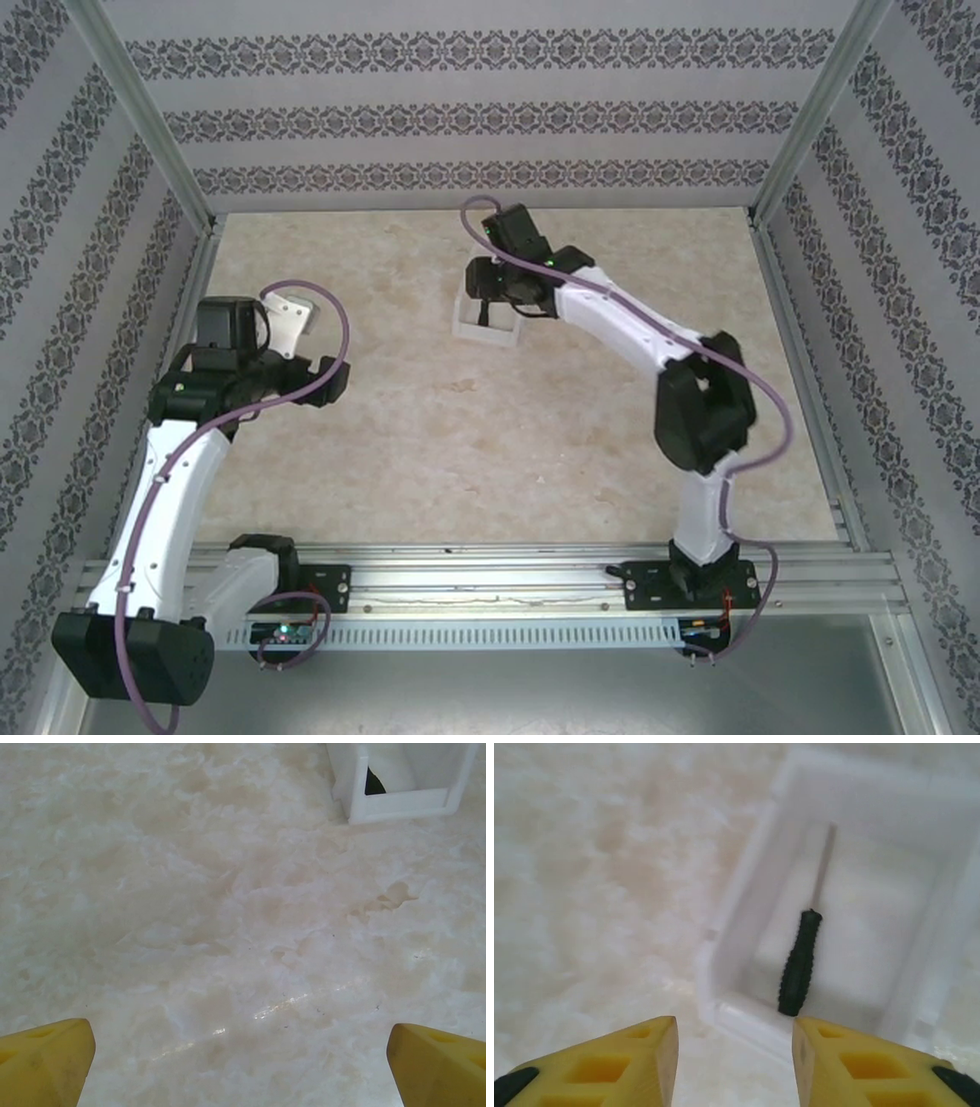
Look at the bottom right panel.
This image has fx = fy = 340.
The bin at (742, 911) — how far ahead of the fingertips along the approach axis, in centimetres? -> About 11.2 centimetres, forward only.
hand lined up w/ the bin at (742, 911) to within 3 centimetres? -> yes
